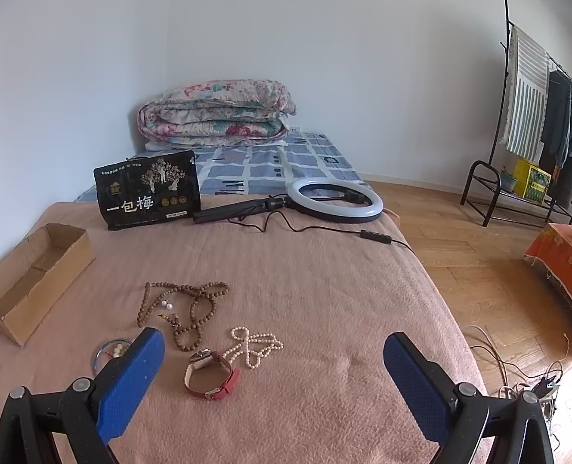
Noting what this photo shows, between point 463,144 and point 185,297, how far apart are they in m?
2.149

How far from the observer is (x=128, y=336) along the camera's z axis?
29.4cm

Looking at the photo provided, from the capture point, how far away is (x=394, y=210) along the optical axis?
145.4cm

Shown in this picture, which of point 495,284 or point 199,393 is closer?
point 199,393

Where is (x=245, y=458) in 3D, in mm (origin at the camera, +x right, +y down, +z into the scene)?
(-37, 221, 187)

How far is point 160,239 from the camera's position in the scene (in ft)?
1.629

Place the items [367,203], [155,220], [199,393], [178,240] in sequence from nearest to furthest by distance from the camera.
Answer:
[199,393] < [178,240] < [155,220] < [367,203]

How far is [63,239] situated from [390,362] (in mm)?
621

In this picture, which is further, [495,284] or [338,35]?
[338,35]

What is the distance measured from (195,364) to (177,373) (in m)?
0.030

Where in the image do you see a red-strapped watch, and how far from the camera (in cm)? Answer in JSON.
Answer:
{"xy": [211, 376], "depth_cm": 26.6}

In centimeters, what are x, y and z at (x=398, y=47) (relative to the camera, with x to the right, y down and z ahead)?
(76.0, -124.6, 132.9)

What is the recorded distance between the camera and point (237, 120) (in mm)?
1147

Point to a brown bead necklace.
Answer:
(187,306)

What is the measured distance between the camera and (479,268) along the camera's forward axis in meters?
1.025

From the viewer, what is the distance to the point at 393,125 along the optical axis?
5.302ft

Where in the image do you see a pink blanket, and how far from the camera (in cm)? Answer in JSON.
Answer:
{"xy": [312, 427], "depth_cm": 22.3}

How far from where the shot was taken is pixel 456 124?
1573 millimetres

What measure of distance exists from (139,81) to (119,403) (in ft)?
4.866

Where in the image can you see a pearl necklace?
(254, 346)

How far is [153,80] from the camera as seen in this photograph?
1212mm
